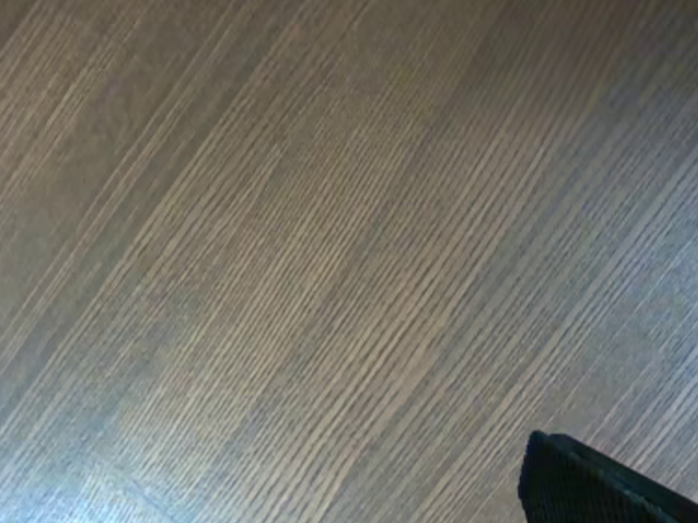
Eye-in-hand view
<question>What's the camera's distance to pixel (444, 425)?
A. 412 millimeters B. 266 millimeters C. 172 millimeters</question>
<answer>B. 266 millimeters</answer>
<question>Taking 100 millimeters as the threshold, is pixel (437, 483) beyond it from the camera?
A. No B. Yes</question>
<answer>B. Yes</answer>
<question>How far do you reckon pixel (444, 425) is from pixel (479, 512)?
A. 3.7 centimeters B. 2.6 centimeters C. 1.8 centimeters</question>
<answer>A. 3.7 centimeters</answer>
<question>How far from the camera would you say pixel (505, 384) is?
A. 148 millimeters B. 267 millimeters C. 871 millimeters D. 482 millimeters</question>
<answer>B. 267 millimeters</answer>
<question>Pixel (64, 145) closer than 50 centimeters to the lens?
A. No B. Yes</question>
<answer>B. Yes</answer>
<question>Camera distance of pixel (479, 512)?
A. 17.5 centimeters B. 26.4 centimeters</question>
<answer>B. 26.4 centimeters</answer>
